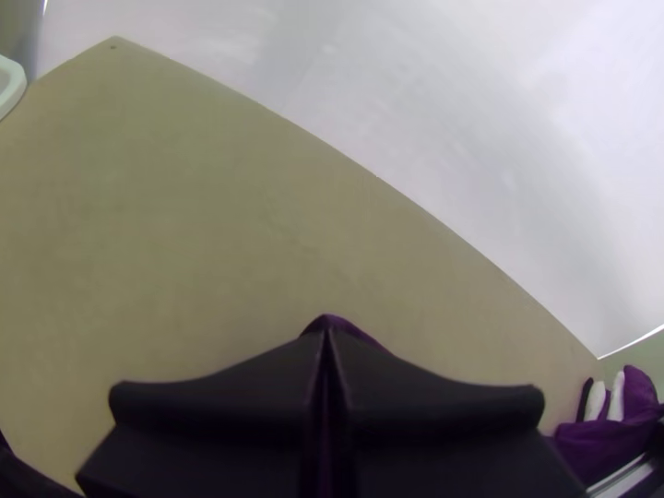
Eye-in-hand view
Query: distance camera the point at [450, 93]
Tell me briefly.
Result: Around 36.9 cm.
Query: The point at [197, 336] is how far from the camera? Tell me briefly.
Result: Its depth is about 17.5 cm.
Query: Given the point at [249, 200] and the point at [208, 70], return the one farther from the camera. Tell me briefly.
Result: The point at [208, 70] sits farther back.
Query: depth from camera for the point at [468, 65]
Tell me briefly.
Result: About 33.2 cm.
